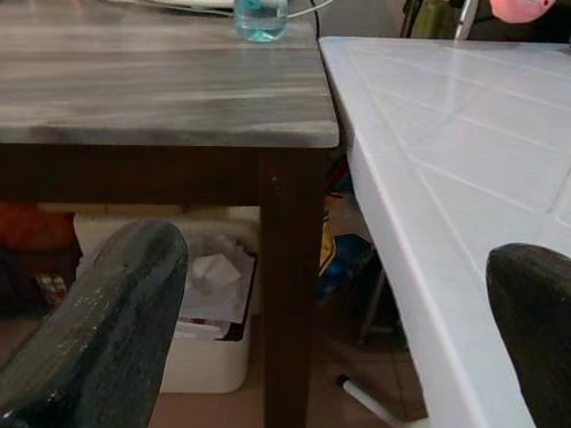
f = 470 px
viewer distance to point column 249, row 59 = 52.5 centimeters.
point column 304, row 295 camera range = 51.0 centimeters.
sensor-to-point column 192, row 88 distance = 44.0 centimeters.
est. distance point column 370, row 320 to point column 249, row 59 = 68.9 centimeters.
depth at point column 162, row 299 = 8.4 centimeters.
front-most of point column 528, row 107, point column 139, row 135 = Point column 139, row 135.
point column 370, row 320 z distance from camera = 102.7 centimeters.
